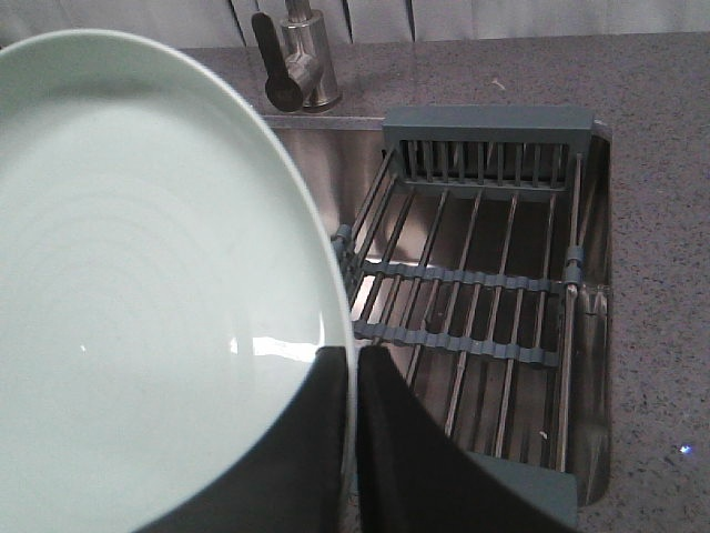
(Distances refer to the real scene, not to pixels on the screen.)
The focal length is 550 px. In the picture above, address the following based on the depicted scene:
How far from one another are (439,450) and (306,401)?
0.024 m

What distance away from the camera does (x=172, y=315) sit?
0.148 m

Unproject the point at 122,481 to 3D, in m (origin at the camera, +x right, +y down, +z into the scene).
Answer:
(-0.064, 0.061, 0.146)

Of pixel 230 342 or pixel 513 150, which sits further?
pixel 513 150

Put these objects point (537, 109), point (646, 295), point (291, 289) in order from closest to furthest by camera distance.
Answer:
1. point (291, 289)
2. point (646, 295)
3. point (537, 109)

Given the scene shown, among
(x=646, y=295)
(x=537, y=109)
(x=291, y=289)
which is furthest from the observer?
(x=537, y=109)

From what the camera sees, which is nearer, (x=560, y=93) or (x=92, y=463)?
(x=92, y=463)

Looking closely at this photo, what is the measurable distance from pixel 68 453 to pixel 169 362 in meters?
0.039

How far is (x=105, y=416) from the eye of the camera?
0.151 metres

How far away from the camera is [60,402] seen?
6.06 inches

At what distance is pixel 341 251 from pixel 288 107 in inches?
7.66

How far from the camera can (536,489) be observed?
24.5 centimetres

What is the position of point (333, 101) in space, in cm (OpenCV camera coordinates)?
(-3.0, -16.7, 60.3)

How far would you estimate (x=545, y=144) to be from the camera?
475 mm

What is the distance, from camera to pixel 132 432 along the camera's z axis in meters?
0.149

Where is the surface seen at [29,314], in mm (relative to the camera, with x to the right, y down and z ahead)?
(-96, 18, 158)

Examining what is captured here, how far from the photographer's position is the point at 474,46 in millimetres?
636

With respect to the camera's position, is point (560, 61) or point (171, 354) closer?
point (171, 354)

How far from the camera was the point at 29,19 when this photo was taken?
0.859 m

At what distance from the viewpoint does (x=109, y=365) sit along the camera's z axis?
0.499ft

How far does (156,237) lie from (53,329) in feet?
0.136

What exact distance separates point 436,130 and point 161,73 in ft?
1.286

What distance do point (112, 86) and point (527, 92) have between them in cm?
47.3
